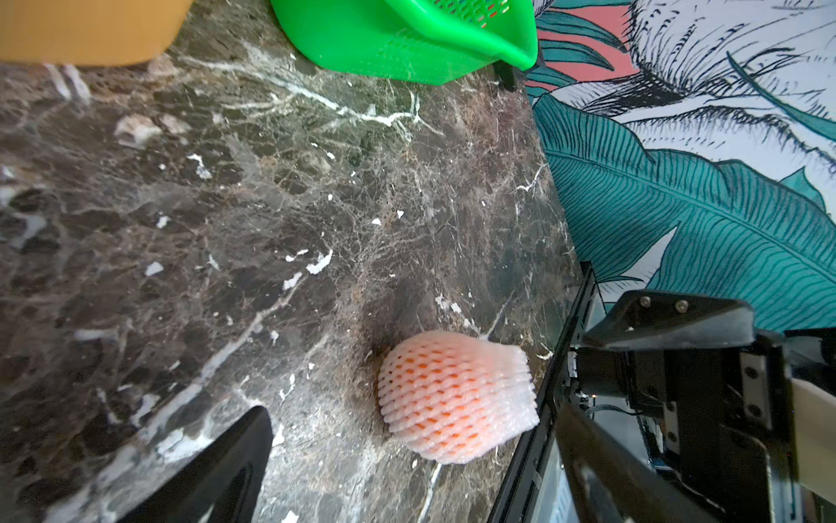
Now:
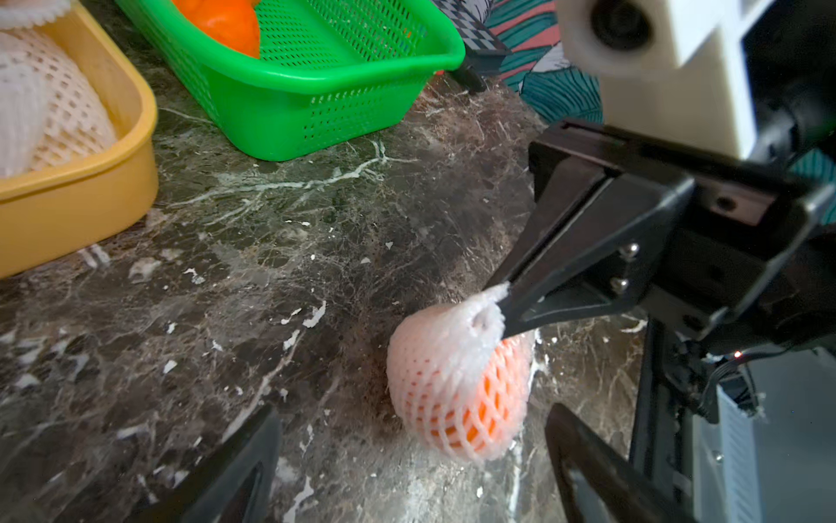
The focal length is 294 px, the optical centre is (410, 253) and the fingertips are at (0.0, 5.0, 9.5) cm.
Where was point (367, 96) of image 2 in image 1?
[444, 52]
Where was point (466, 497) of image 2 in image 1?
[405, 467]
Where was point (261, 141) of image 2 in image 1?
[316, 35]
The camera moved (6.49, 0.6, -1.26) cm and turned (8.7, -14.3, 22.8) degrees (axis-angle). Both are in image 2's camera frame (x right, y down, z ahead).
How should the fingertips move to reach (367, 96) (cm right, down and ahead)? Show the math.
Same point in image 1: (444, 52)
Lens distortion: small
With the camera's turn undone = (444, 52) rotated by (-8.7, 14.3, -22.8) degrees = (444, 95)
Shift in x = 444 − 367 = 77 px
Pixels from centre = 444 − 410 = 34 px
Depth = (focal length × move right − pixels from centre × move ahead) ÷ shift = (294 × 6.49 − 34 × (-1.26)) ÷ 77 = (1908.06 − (-42.84)) ÷ 77 = 1950.9 ÷ 77 = 25.3 cm
Right of the camera ≈ -3.7 cm
Down from the camera ≈ -12.7 cm
From the fingertips = (right, down, depth) − fingertips = (-3.7, -12.7, 25.3) − (0.0, 5.0, 9.5) = (-3.7, -17.7, 15.8) cm
If I closed now, would that point be between the fingertips? no
